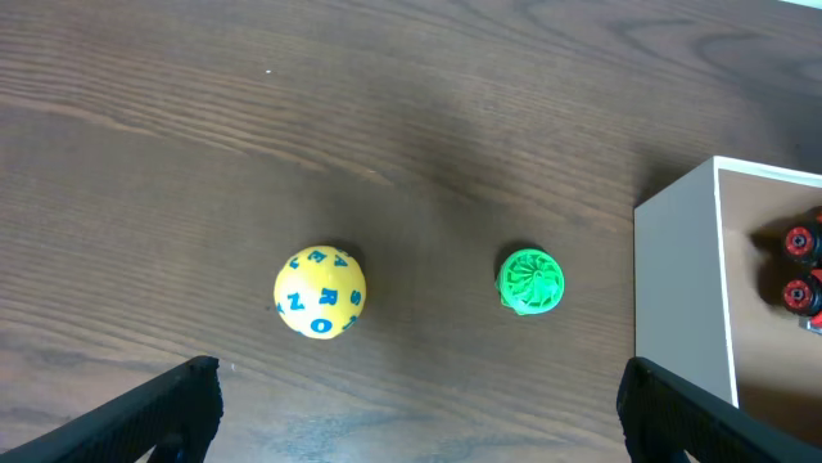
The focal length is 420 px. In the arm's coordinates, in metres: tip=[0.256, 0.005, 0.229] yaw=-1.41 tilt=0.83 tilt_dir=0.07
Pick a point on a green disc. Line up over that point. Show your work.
Green disc: at (529, 281)
Spot straight below the gripper: (383, 388)
Error right in the picture: about 0.110 m
Error up in the picture: about 0.079 m
Picture right, in the arm's axes = (cos(yaw), sin(yaw)) = (cos(-1.41), sin(-1.41)) = (0.160, -0.987)
Picture up, in the arm's axes = (-sin(yaw), cos(yaw)) = (0.987, 0.160)
Move = error right * picture right + error up * picture up = 0.110 * (0.160, -0.987) + 0.079 * (0.987, 0.160) = (0.096, -0.096) m
Goal = tip + move = (0.256, 0.005) + (0.096, -0.096) = (0.352, -0.091) m
Length of the move = sqrt(0.096^2 + (-0.096)^2) = 0.136 m
Already lined up (within 0.02 m)? 0.136 >= 0.02, so no
